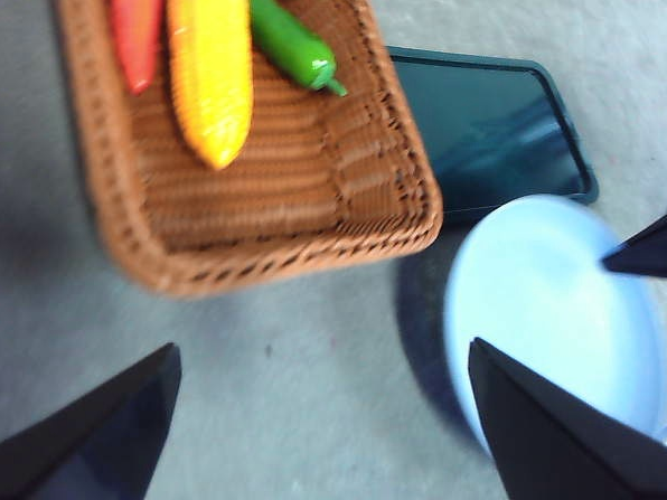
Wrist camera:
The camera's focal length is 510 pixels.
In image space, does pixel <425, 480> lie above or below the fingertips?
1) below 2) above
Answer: 1
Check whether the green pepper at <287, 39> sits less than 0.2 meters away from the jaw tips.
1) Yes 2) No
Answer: 2
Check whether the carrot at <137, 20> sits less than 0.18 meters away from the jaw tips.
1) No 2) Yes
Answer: 1
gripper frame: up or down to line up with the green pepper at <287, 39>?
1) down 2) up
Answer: 2
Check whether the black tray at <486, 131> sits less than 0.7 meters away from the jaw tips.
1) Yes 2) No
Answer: 1
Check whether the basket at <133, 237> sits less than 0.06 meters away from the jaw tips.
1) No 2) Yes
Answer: 1
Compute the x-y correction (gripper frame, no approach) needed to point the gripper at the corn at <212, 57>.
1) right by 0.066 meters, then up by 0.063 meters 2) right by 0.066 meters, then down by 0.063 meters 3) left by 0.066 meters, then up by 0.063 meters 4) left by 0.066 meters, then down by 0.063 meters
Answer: 3
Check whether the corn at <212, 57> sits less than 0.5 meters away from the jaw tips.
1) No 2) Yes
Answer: 2
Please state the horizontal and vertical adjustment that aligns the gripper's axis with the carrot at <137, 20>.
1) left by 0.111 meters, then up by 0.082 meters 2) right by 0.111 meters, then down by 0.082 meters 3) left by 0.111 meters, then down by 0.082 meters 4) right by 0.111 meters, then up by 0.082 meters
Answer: 1
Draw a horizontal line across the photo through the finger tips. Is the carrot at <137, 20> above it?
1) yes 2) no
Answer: 1
